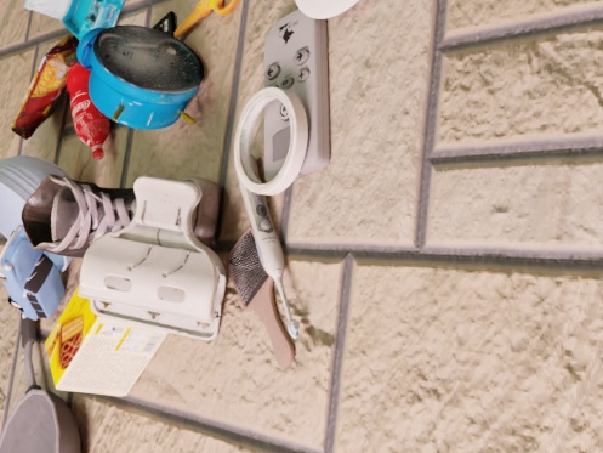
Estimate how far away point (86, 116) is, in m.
1.285
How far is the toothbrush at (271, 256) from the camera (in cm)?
95.3
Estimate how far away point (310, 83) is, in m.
0.964
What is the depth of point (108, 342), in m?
1.071
